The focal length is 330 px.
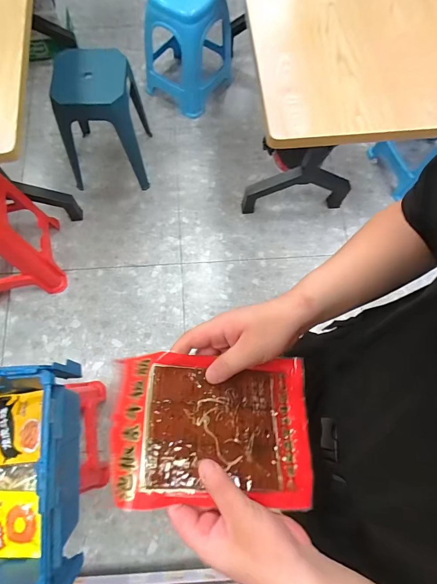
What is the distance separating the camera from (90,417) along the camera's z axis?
1200 millimetres

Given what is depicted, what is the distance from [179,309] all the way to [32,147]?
116.2 cm

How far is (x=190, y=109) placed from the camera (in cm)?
175.7

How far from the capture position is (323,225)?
5.499ft

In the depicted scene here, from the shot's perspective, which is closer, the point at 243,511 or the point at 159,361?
the point at 243,511

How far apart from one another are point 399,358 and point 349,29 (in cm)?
109.2

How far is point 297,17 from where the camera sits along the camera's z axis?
1.02 metres

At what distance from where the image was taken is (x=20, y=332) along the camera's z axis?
135.2 centimetres

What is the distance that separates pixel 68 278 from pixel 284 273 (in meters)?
1.00

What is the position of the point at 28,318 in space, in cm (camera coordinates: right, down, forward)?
(-84.6, 12.1, 137.8)

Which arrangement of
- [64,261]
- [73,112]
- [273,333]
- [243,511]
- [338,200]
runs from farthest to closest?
[338,200]
[64,261]
[73,112]
[273,333]
[243,511]

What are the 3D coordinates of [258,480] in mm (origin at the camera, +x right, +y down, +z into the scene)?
(40, 195, 332)

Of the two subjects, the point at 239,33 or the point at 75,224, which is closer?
the point at 75,224

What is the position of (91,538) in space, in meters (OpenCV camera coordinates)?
(-0.485, 0.936, 1.157)

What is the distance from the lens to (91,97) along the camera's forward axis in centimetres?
124.8

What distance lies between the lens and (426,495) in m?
0.28

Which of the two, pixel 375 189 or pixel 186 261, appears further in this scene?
pixel 375 189

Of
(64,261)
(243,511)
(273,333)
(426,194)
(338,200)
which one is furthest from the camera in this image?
(338,200)

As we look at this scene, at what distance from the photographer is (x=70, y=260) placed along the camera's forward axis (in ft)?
4.92

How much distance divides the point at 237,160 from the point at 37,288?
1.20 metres

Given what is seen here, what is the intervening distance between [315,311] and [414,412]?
0.13m

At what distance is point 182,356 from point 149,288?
1.15 m

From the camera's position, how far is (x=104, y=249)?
1517 millimetres
